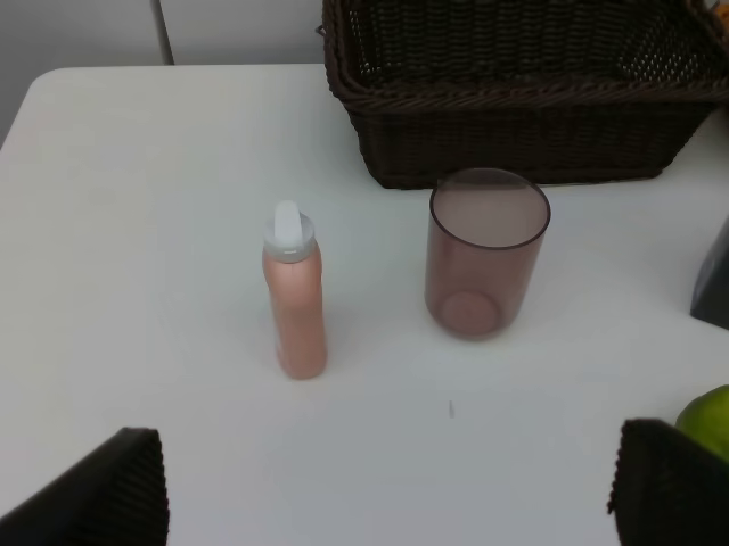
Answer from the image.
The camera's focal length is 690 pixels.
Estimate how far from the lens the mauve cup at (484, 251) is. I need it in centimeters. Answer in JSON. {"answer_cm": 38}
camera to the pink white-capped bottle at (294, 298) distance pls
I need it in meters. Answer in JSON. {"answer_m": 0.38}
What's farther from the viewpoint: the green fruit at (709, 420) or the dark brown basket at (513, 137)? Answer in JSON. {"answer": "dark brown basket"}
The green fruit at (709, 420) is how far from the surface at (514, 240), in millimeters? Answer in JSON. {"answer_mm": 147}
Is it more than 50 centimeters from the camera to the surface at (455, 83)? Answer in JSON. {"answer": true}
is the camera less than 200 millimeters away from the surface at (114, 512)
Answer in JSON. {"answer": true}
